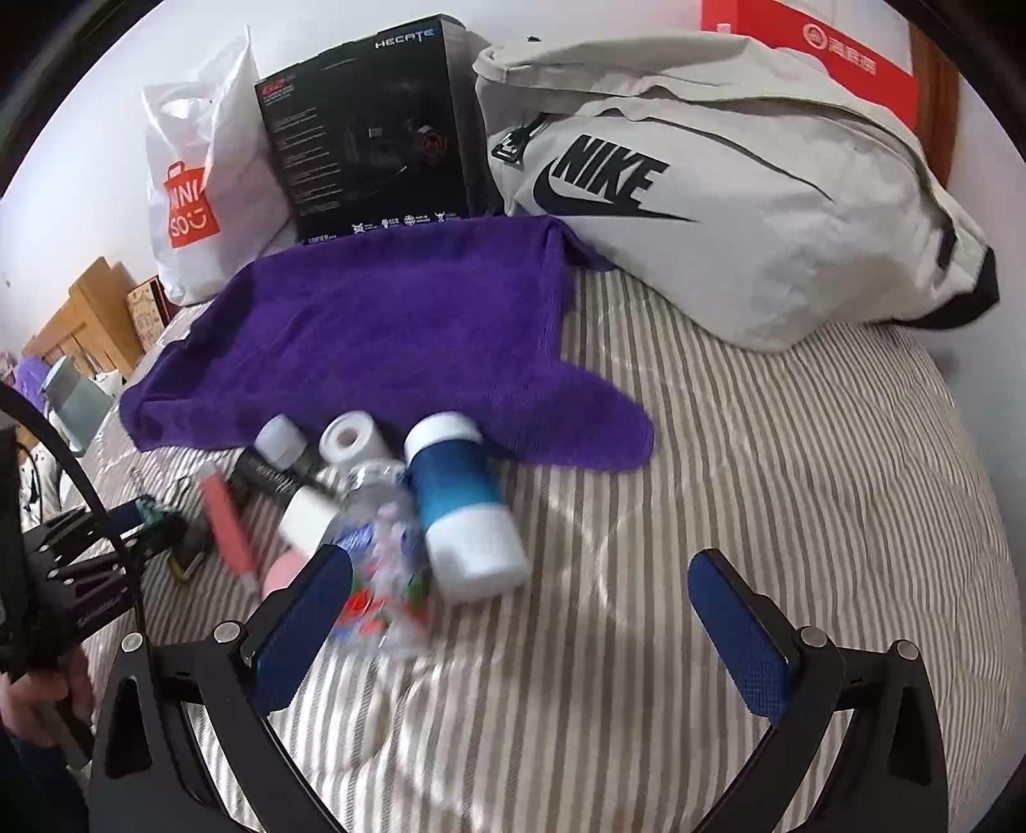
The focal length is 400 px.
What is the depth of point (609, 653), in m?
0.135
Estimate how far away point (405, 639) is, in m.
0.120
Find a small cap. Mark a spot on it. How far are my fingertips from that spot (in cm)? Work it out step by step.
Where the fingertips would meet: at (524, 544), depth ≈ 12.9 cm
Small cap: at (443, 426), depth ≈ 16.7 cm
Forward = object depth − fingertip depth = 16.7 − 12.9 = 3.8 cm
Right of the fingertips ≈ -3.4 cm
Down from the fingertips ≈ -4.1 cm
Distance = √(forward² + right² + down²) = √(3.8² + (-3.4)² + (-4.1)²) = 6.5 cm
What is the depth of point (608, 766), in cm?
10.6
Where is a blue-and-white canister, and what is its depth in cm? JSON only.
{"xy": [475, 548], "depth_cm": 13.5}
